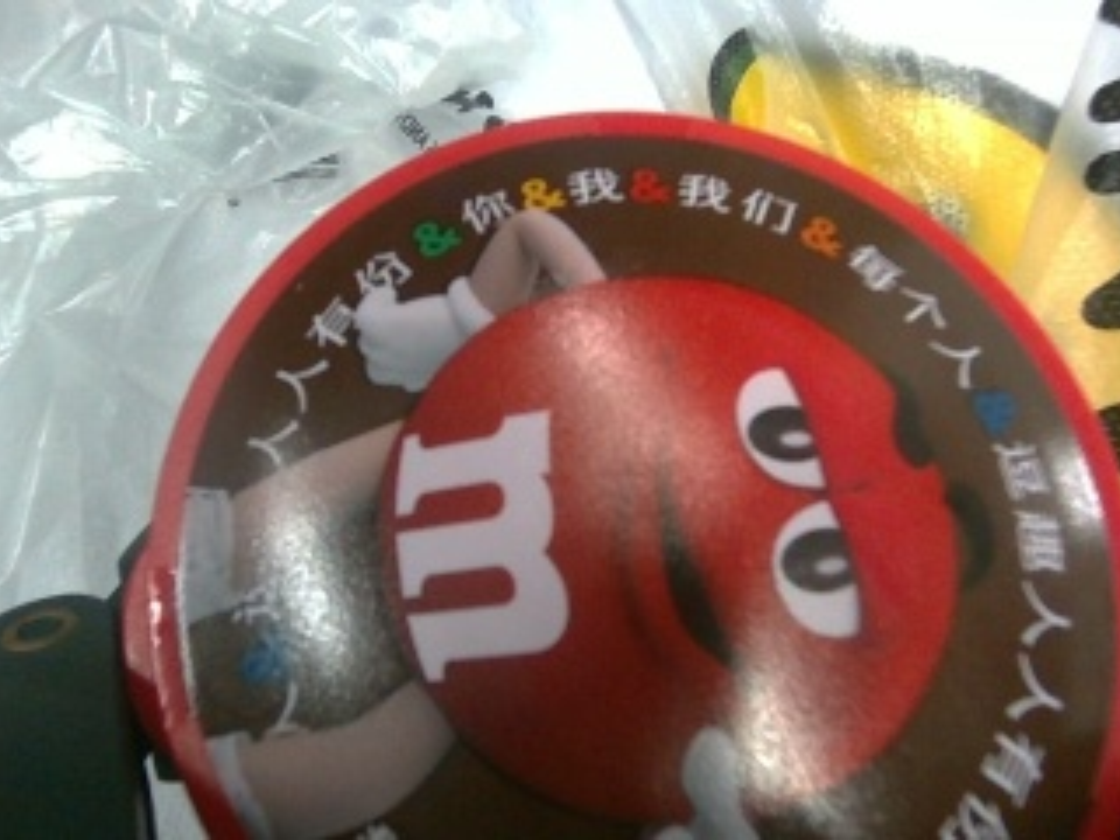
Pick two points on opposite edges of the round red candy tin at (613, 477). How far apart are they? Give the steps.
True size ≈ 5.6 cm
Edge pixels: (162, 477), (1114, 477)
Size in the image = 1114 - 162 = 952 px
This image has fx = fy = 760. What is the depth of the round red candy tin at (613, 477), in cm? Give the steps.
Depth = focal length * true size / size in the image = 760 * 5.6 / 952 = 4.5 cm
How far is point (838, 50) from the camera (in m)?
0.133
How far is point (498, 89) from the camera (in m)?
0.141
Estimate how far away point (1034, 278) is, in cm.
10.7
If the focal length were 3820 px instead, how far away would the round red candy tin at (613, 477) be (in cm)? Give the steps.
Depth = focal length * true size / size in the image = 3820 * 5.6 / 952 = 22.5 cm
